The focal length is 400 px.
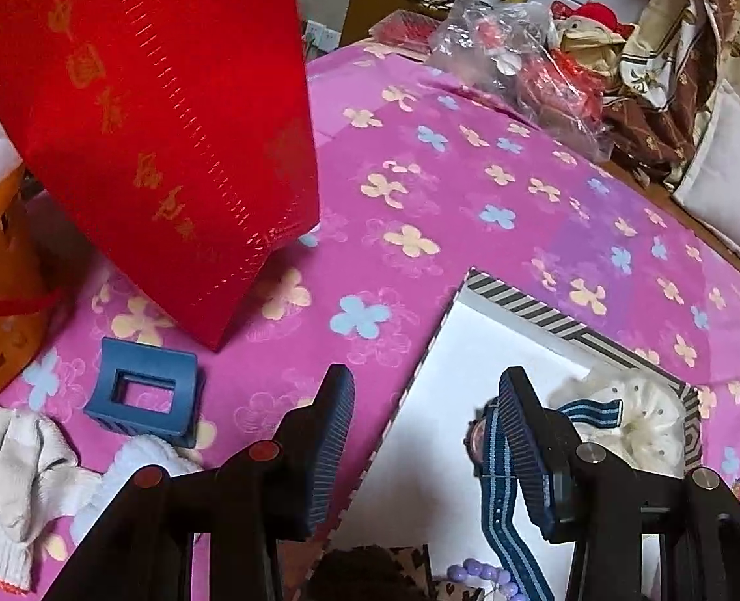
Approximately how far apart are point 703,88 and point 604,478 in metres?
0.96

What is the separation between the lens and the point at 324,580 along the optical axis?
154 millimetres

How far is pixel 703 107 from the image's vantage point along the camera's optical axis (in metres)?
0.60

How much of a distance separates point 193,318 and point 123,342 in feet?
0.18

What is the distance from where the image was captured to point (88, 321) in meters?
0.23

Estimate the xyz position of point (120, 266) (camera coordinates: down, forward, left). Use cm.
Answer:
(-1.2, 13.1, 9.6)

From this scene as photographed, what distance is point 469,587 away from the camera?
0.16m

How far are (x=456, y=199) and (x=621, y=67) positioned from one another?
62.7 cm

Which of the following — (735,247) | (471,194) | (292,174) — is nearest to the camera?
(292,174)

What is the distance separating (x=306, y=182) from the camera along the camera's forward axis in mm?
209

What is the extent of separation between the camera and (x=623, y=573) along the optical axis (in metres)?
0.04

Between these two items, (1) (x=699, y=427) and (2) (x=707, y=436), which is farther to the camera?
(2) (x=707, y=436)

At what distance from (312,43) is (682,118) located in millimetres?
1187

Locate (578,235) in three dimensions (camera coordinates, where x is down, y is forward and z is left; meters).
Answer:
(-0.072, 0.403, -0.234)

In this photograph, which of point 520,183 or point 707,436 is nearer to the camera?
point 707,436

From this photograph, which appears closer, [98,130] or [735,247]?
[98,130]

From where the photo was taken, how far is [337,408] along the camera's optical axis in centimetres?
10.2

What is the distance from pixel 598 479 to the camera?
6.4 cm

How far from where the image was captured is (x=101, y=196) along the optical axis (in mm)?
107

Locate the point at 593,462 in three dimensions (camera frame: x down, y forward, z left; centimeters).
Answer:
(3.5, 6.9, -4.6)

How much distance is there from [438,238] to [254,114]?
232 millimetres

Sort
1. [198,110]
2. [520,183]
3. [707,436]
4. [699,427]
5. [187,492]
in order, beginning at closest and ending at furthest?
1. [187,492]
2. [198,110]
3. [699,427]
4. [707,436]
5. [520,183]

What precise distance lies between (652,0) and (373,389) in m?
1.01
